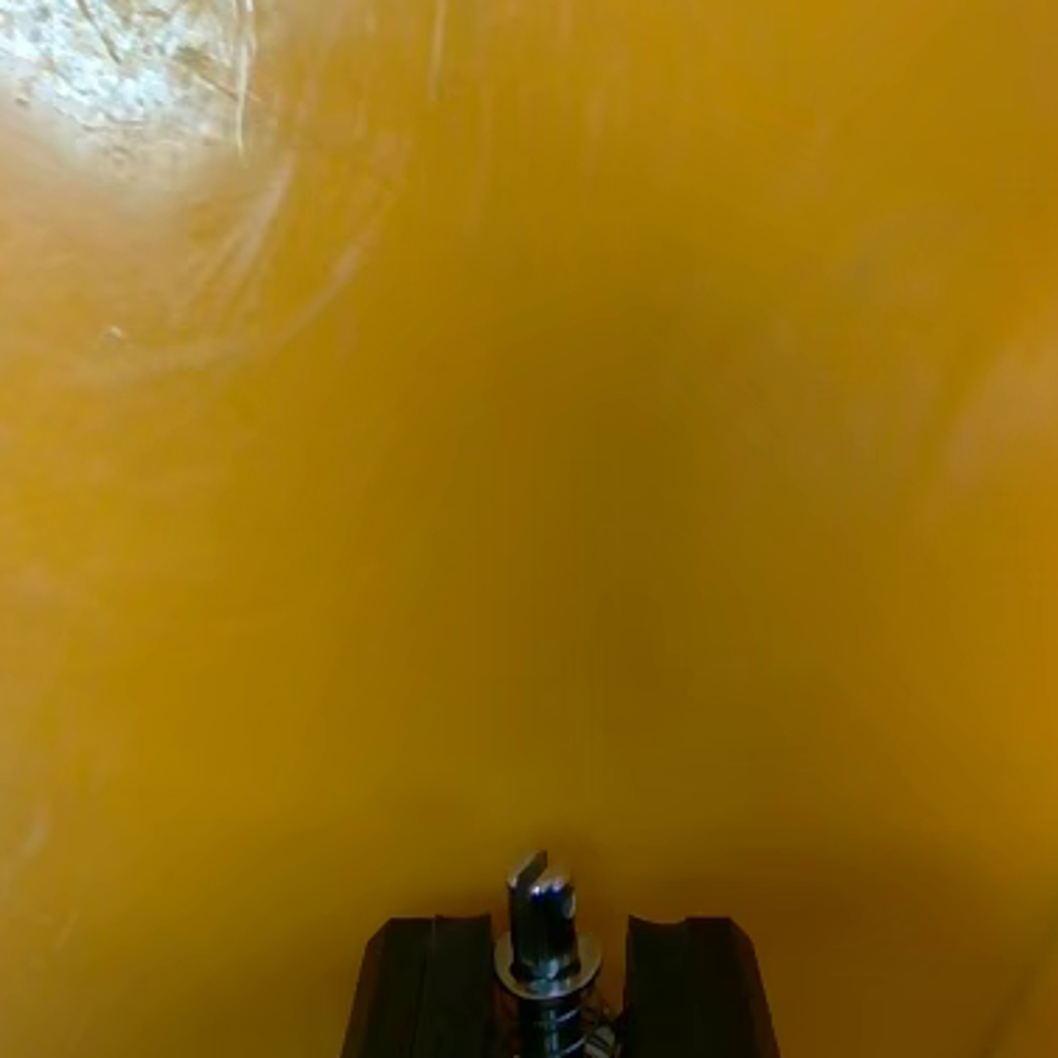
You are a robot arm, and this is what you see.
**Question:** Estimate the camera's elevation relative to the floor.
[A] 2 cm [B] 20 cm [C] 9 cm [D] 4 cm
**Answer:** [C]

